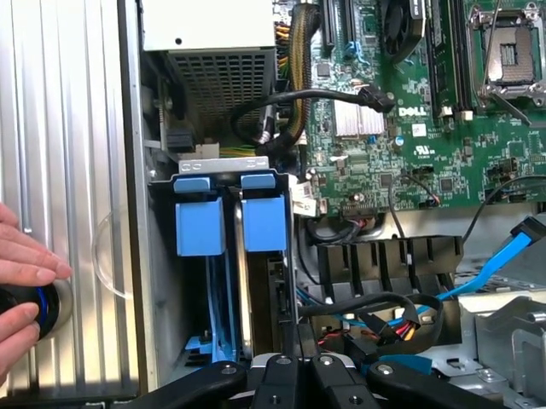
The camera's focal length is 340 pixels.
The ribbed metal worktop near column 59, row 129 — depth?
13 inches, roughly.
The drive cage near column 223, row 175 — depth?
7 inches, roughly.
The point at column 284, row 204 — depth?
7 inches, roughly.
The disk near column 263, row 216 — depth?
7 inches, roughly.
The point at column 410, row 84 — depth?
13 inches, roughly.
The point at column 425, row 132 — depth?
12 inches, roughly.
